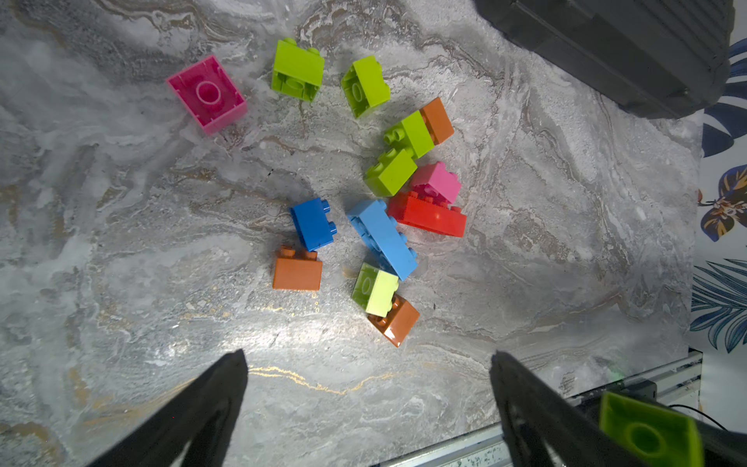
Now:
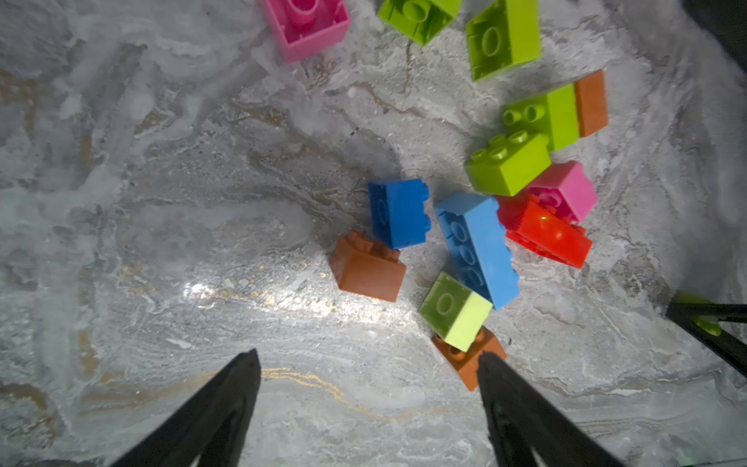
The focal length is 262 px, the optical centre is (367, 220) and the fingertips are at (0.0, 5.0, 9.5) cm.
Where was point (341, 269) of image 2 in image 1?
[273, 274]
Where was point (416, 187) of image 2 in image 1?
[317, 204]
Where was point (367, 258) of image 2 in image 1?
[290, 262]
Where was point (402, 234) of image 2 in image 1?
[313, 239]
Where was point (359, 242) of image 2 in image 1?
[284, 252]
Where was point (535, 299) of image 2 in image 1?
[447, 269]
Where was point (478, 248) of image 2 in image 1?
[376, 238]
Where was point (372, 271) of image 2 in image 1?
[297, 271]
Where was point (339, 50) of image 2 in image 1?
[247, 118]
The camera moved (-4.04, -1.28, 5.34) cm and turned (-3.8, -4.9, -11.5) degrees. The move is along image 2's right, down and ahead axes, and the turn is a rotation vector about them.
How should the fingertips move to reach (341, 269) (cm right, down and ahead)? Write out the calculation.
In image 1: (273, 274)
Lens distortion: small
Corrected for the turn = (273, 274) rotated by (3.8, 4.9, 11.5) degrees = (291, 238)
Parallax in x = 291 − 341 = -50 px
Pixels from centre = 291 − 367 = -76 px
Depth = (focal length × move right − pixels from centre × move ahead) / parallax = (262 × (-4.04) − (-76) × 5.34) / (-50) = (-1058.48 − (-405.84)) / (-50) = -652.64 / (-50) = 13.1 cm
Right of the camera = (x − centre x) × depth / focal length = (341 − 367) × 13.1 / 262 = -1.3 cm
Down from the camera = (y − centre y) × depth / focal length = (269 − 220) × 13.1 / 262 = 2.4 cm
From the fingertips = (right, down, depth) − fingertips = (-1.3, 2.4, 13.1) − (0.0, 5.0, 9.5) = (-1.3, -2.6, 3.6) cm
Would closing now pinch that exact spot? no
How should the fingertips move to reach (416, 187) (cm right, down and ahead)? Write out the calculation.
In image 1: (317, 204)
Lens distortion: small
Corrected for the turn = (317, 204) rotated by (3.8, 4.9, 11.5) degrees = (345, 179)
Parallax in x = 345 − 416 = -71 px
Pixels from centre = 345 − 367 = -22 px
Depth = (focal length × move right − pixels from centre × move ahead) / parallax = (262 × (-4.04) − (-22) × 5.34) / (-71) = (-1058.48 − (-117.48)) / (-71) = -941 / (-71) = 13.3 cm
Right of the camera = (x − centre x) × depth / focal length = (416 − 367) × 13.3 / 262 = 2.5 cm
Down from the camera = (y − centre y) × depth / focal length = (187 − 220) × 13.3 / 262 = -1.7 cm
From the fingertips = (right, down, depth) − fingertips = (2.5, -1.7, 13.3) − (0.0, 5.0, 9.5) = (2.5, -6.7, 3.8) cm
Would closing now pinch that exact spot? no
